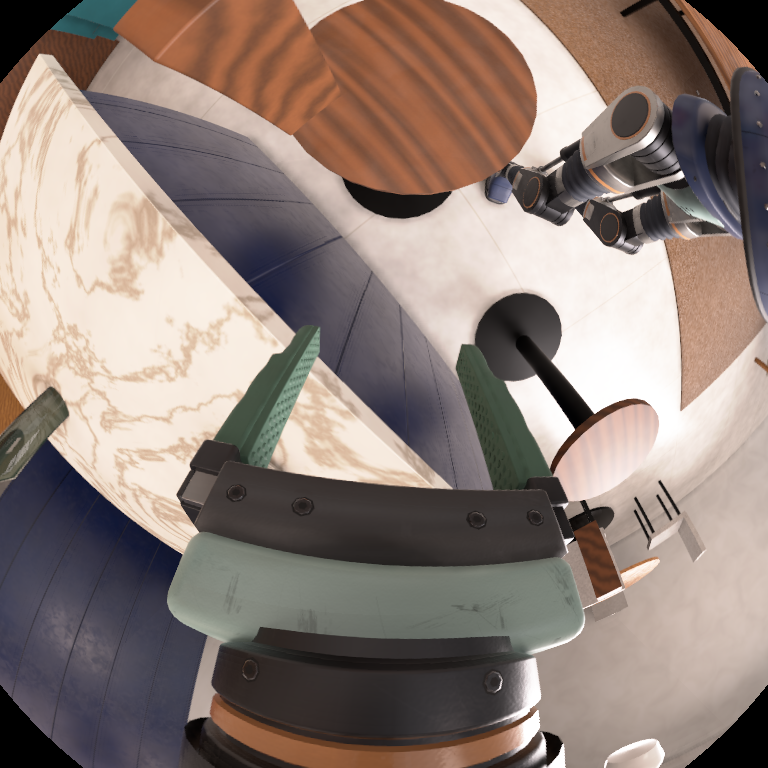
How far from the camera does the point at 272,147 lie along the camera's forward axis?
2.695 ft

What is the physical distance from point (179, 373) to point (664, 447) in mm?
3014

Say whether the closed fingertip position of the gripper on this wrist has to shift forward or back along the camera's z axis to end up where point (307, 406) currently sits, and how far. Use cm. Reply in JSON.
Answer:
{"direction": "forward", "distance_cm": 13.2}

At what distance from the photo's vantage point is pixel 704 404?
1405 mm

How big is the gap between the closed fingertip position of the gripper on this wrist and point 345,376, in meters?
0.286

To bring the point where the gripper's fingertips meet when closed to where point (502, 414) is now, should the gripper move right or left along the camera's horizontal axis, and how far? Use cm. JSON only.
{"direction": "right", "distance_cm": 4.3}

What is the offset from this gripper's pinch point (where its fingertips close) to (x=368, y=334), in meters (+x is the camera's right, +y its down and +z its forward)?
(-0.037, -0.088, 0.474)

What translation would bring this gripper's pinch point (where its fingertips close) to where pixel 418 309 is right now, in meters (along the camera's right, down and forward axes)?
(0.140, -0.288, 1.021)

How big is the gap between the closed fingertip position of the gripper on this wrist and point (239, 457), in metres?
0.110

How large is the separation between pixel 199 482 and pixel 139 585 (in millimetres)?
1451

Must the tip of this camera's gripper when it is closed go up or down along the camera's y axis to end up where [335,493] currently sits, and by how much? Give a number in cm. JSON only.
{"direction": "down", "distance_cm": 4.5}

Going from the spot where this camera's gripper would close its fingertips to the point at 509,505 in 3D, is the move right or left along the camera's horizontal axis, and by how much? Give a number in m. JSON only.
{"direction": "right", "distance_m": 0.026}

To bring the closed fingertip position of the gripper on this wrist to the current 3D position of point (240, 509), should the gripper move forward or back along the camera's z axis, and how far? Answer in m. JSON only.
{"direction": "back", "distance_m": 0.115}

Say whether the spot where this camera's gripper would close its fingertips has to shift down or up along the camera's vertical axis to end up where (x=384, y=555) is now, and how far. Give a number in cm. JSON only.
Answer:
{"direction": "down", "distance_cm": 5.3}

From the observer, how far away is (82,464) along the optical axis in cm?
43.6

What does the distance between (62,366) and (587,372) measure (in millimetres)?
1933

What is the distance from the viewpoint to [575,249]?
0.990 m

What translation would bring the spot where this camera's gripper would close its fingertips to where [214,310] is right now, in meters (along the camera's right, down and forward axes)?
(-0.165, -0.049, 0.075)

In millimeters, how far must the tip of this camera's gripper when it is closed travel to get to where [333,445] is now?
195

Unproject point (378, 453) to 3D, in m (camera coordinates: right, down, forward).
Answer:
(-0.006, 0.080, 0.332)
